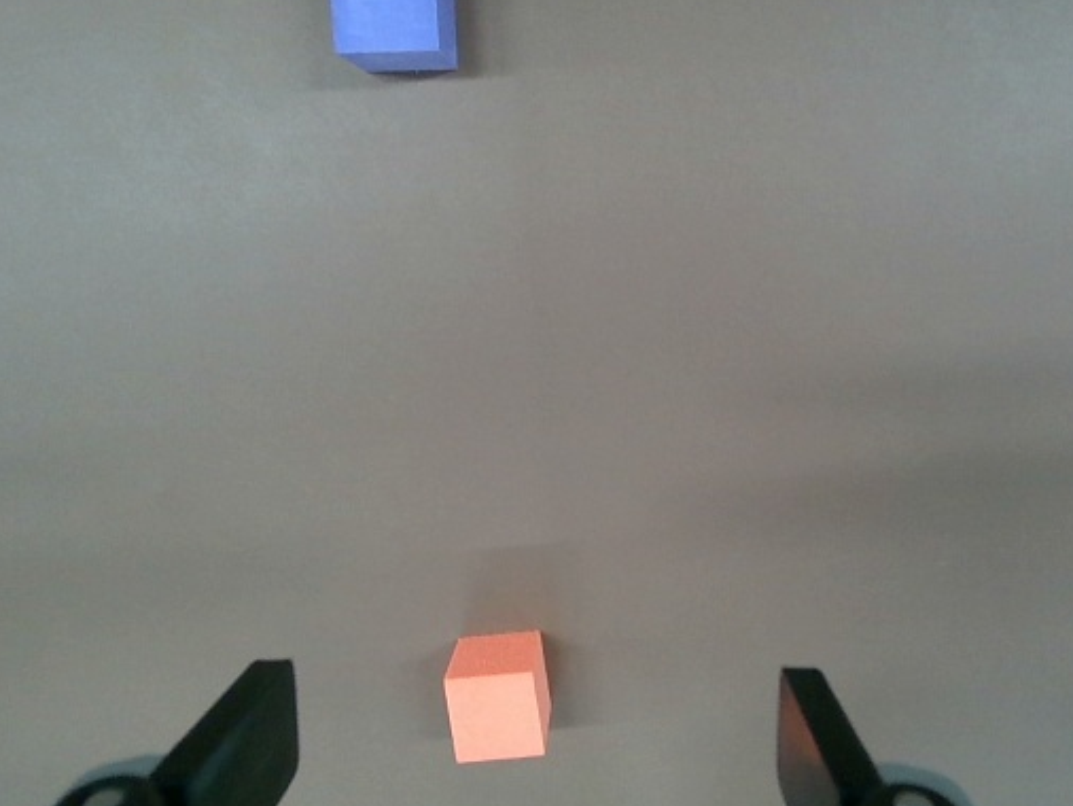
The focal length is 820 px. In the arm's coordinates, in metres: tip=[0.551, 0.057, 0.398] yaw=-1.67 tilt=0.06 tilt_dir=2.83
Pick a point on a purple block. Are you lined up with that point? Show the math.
Purple block: at (391, 3)
Going straight down, the gripper lands at: (584, 370)
Offset right in the image ~ -0.105 m
Offset up in the image ~ 0.220 m
Image right, in the arm's axes = (cos(yaw), sin(yaw)) = (cos(-1.67), sin(-1.67)) = (-0.099, -0.995)
Image up, in the arm's axes = (-sin(yaw), cos(yaw)) = (0.995, -0.099)
Move = offset right * image right + offset up * image up = -0.105 * (-0.099, -0.995) + 0.220 * (0.995, -0.099) = (0.229, 0.083) m
Target = tip + move = (0.551, 0.057) + (0.229, 0.083) = (0.780, 0.140) m
Length of the move = sqrt(0.229**2 + 0.083**2) = 0.244 m
Lined up (within 0.02 m)? 0.244 >= 0.02, so no
